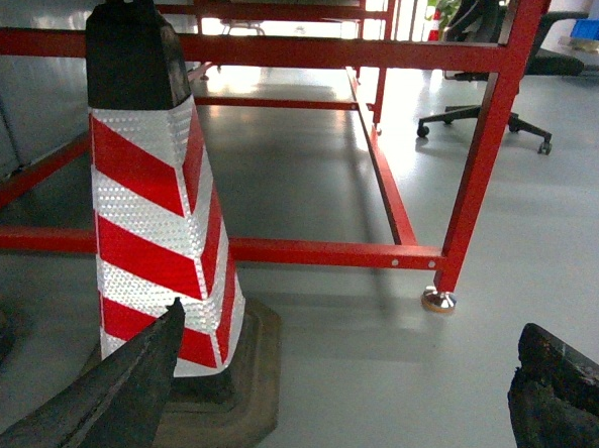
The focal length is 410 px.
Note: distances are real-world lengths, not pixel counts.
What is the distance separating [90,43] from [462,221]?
69.4cm

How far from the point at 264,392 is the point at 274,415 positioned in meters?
0.046

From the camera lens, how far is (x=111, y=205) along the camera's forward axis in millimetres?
513

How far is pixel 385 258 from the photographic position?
0.866m

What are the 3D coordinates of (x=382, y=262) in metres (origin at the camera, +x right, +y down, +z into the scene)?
(0.177, 0.084, 0.868)

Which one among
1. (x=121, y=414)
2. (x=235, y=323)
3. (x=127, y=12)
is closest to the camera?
(x=121, y=414)

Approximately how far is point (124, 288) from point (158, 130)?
0.756 feet

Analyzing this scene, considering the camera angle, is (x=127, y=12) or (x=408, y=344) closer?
(x=127, y=12)

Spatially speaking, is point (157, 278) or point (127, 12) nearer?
point (127, 12)

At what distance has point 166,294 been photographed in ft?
1.856

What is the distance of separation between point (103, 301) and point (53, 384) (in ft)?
0.912

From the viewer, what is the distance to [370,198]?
138.2 centimetres

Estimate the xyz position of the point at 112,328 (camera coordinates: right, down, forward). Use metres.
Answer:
(-0.275, 0.154, 0.589)

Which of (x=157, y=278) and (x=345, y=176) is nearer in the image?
(x=157, y=278)

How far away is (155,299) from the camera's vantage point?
56.9 centimetres

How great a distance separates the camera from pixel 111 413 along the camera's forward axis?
0.228 feet

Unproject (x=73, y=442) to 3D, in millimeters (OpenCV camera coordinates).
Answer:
(-35, 34, 61)

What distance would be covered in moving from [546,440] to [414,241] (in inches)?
33.74

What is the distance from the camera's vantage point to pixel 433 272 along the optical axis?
1043mm

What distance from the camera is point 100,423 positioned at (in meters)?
0.067

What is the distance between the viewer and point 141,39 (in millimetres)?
447

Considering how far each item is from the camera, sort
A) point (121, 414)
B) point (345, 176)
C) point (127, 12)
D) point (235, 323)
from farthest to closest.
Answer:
point (345, 176) → point (235, 323) → point (127, 12) → point (121, 414)

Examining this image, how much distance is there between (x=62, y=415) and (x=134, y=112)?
0.462m
